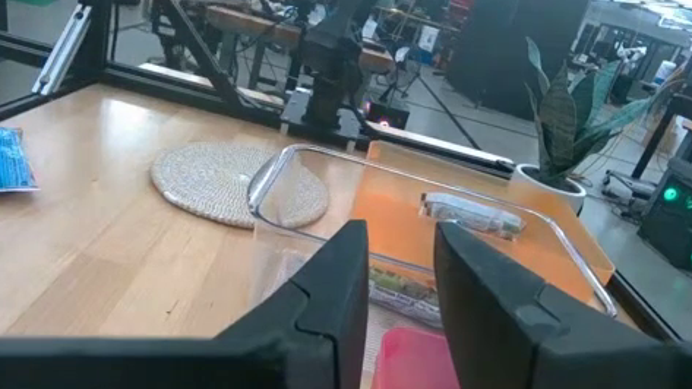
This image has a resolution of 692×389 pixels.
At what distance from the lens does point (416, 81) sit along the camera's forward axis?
4815 millimetres

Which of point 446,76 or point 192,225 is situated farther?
point 446,76

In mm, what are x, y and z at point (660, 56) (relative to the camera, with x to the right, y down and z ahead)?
(2844, -1249, 4103)

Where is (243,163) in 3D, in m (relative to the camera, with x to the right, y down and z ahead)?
(-0.123, -0.038, 0.566)

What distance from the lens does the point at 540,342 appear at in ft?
0.198

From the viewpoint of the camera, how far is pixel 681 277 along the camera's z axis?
8.729 ft

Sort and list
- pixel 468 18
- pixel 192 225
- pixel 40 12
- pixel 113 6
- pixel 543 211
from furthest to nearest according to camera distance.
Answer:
1. pixel 468 18
2. pixel 40 12
3. pixel 113 6
4. pixel 543 211
5. pixel 192 225

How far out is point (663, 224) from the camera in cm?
297.5

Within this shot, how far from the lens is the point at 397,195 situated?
44.7 centimetres

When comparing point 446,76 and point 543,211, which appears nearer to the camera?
point 543,211

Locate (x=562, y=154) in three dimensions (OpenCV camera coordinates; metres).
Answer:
(0.269, -0.050, 0.576)

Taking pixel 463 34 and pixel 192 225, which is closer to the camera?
pixel 192 225

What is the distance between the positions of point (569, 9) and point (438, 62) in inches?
52.71

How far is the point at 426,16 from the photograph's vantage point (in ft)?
15.275

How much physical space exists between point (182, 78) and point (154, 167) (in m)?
0.308

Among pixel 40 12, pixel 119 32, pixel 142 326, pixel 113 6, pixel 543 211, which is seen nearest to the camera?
pixel 142 326

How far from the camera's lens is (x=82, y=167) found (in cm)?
46.2

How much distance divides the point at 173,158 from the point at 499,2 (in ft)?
15.515

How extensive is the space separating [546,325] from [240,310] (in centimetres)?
30.1

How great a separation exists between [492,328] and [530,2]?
509.8 cm

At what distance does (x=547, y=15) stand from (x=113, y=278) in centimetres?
498.3

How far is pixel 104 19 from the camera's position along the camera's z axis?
2.183 feet

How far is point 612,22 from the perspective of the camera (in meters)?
4.323
